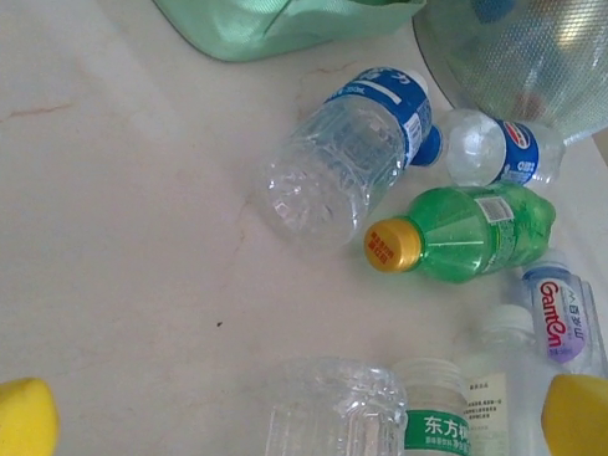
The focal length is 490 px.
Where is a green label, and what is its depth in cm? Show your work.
Position in the image: (440, 431)
Edges: (437, 448), (443, 412)
Size in the image = sqrt((443 - 437)^2 + (448 - 412)^2) = 36 px
Actual size: about 1.7 cm
Depth = focal length * actual size / size in the image = 490 * 1.7 / 36 = 23.1 cm
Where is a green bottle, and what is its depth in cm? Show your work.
Position in the image: (461, 234)
Edges: (457, 186), (462, 280)
Size in the image = sqrt((462 - 457)^2 + (280 - 186)^2) = 94 px
Actual size: about 5.8 cm
Depth = focal length * actual size / size in the image = 490 * 5.8 / 94 = 30.2 cm
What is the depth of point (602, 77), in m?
0.38
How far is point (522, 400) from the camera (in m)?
0.26
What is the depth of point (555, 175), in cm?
39.3
